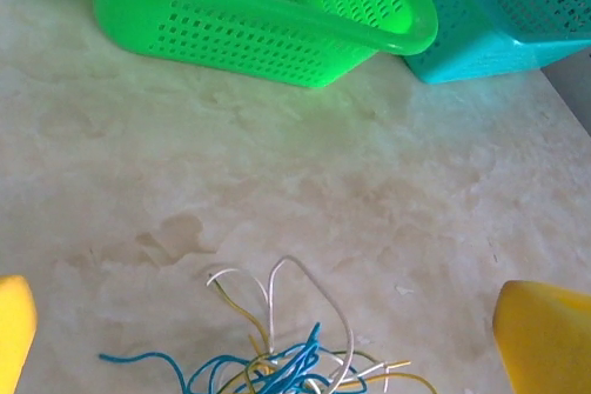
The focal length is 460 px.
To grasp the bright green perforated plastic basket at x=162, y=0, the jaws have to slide left.
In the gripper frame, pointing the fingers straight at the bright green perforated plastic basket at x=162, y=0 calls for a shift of 0.057 meters left and 0.025 meters up.
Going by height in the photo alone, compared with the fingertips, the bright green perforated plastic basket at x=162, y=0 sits higher.
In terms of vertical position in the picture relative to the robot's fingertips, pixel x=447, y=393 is further down.
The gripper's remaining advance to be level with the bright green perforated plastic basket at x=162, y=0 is 0.194 meters.
